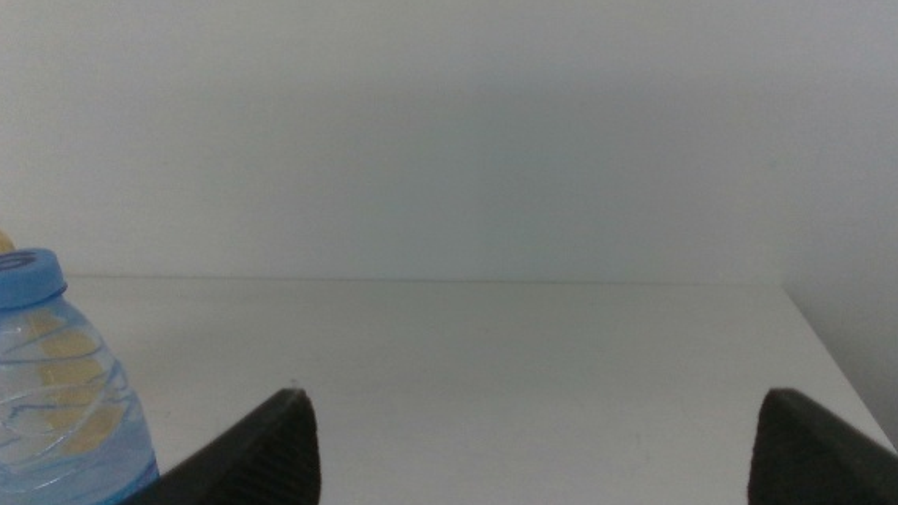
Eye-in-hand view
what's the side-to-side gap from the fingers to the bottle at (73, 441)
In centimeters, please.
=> 17.0 centimeters left, roughly.
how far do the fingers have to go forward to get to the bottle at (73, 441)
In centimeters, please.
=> Roughly 13.2 centimeters.
